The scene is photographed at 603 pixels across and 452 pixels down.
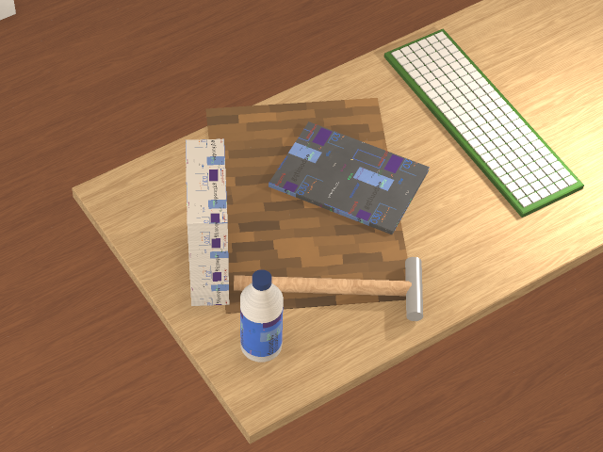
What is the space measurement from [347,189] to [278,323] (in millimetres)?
360

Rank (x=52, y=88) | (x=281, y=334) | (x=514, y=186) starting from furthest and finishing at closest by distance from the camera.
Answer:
(x=52, y=88) → (x=514, y=186) → (x=281, y=334)

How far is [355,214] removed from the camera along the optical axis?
8.797 ft

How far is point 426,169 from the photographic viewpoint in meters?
2.747

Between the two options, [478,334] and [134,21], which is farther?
[134,21]

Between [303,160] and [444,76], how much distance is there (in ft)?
1.058

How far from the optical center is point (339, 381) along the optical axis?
2488 mm

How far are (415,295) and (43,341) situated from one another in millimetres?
1108

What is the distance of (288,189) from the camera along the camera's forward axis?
8.894 ft

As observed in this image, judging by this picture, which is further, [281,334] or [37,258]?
[37,258]

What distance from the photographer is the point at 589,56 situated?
2939 millimetres

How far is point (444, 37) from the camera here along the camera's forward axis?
2.937 meters

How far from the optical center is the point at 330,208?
2692mm

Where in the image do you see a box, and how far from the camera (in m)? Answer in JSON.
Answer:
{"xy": [207, 221], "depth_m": 2.400}

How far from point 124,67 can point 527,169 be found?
1431mm

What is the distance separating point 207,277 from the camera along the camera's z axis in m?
2.508

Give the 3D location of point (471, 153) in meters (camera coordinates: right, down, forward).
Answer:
(0.296, -0.127, 2.769)

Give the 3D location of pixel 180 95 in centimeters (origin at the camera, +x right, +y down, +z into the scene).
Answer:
(-29.1, -31.4, 382.9)

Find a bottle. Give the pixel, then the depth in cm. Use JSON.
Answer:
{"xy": [261, 318], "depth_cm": 241.3}
